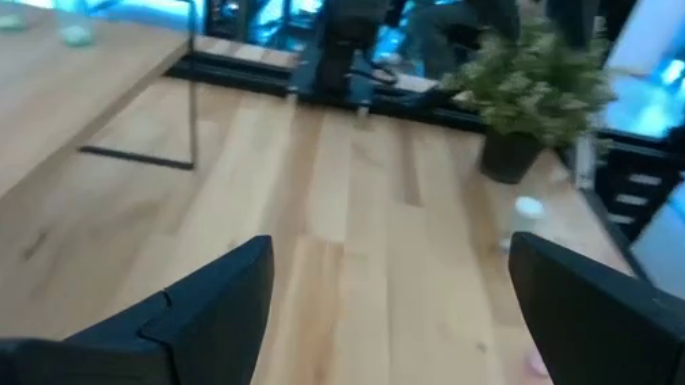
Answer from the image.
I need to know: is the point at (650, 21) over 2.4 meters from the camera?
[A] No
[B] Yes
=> B
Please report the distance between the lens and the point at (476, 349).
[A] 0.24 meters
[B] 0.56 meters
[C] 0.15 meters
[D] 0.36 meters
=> D
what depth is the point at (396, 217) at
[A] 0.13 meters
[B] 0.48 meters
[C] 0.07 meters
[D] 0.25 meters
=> B
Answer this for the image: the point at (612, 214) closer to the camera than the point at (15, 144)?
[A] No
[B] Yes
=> A
